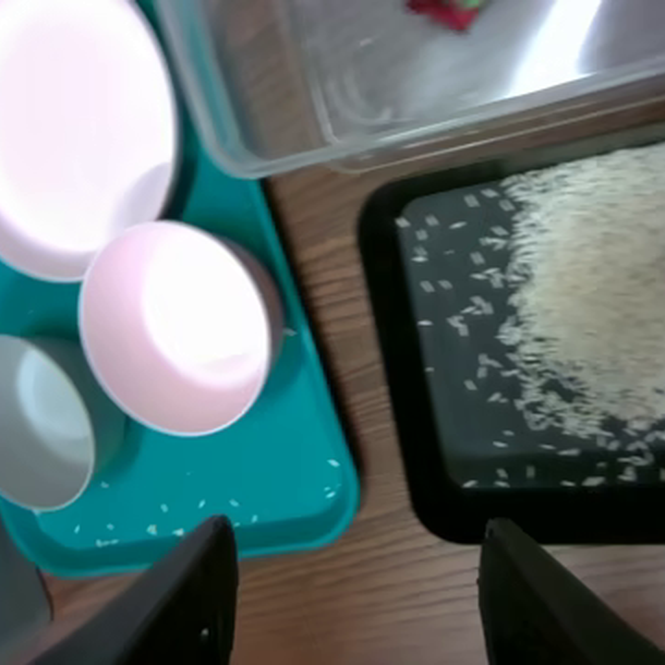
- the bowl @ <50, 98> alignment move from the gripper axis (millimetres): left by 187, up by 49
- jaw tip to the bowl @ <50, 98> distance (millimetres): 369
